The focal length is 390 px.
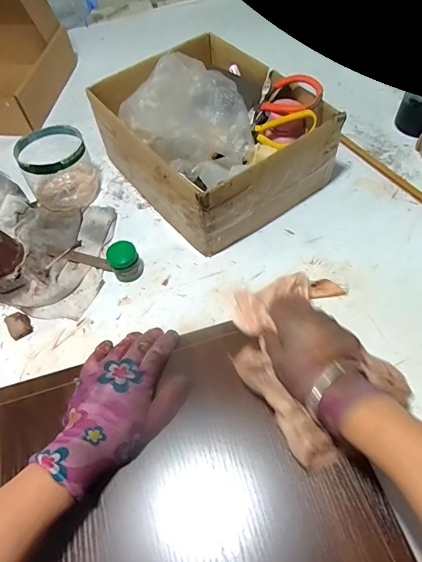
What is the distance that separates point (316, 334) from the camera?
0.357 metres

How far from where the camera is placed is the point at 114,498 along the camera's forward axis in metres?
0.364

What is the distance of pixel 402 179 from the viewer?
62.5 centimetres

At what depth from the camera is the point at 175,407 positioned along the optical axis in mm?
396

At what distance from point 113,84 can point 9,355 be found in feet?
1.412

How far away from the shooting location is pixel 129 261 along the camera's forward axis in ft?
1.717

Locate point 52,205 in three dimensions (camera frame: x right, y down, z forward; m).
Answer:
(-0.256, -0.122, 0.628)

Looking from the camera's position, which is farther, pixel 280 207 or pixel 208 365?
pixel 280 207

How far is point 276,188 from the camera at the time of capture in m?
0.534

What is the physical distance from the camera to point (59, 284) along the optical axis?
53.3cm

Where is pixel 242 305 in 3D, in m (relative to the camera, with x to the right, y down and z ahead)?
(0.035, 0.027, 0.429)

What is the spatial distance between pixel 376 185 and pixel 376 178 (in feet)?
0.054

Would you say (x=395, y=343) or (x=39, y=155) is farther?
(x=39, y=155)

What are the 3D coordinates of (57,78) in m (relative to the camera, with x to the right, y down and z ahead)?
(-0.321, -0.427, 0.818)

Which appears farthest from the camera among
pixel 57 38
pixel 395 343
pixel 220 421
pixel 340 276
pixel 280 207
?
pixel 57 38

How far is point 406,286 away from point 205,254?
27.3 cm

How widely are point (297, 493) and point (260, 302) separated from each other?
0.186 meters

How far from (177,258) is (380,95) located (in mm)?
542

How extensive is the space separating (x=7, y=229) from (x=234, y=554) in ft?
1.709

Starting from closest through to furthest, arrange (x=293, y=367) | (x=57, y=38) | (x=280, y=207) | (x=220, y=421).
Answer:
(x=293, y=367) < (x=220, y=421) < (x=280, y=207) < (x=57, y=38)

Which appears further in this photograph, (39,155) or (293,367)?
(39,155)

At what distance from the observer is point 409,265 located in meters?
0.533

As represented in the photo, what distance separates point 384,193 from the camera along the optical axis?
0.611 m
